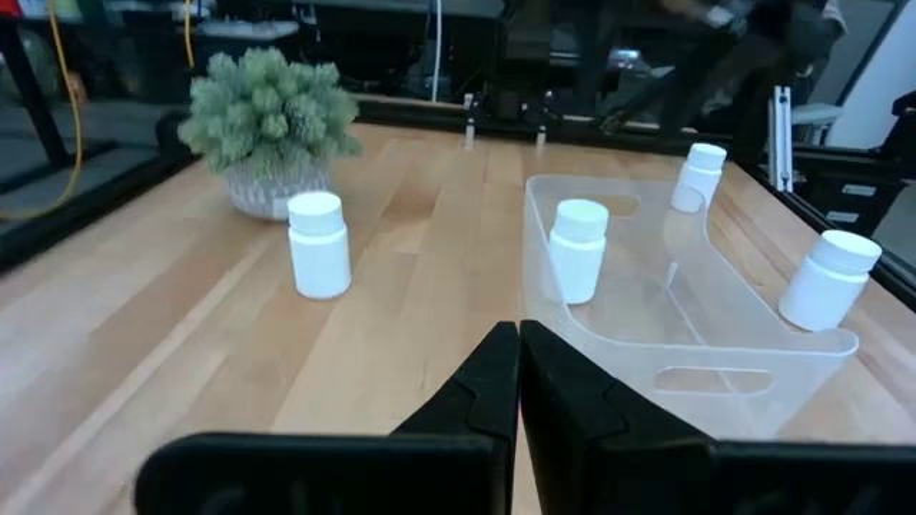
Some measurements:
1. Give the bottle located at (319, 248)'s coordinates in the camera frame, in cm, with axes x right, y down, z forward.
-10.1, -0.9, 32.9
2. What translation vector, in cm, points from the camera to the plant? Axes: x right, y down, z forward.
-15.5, -12.7, 37.7
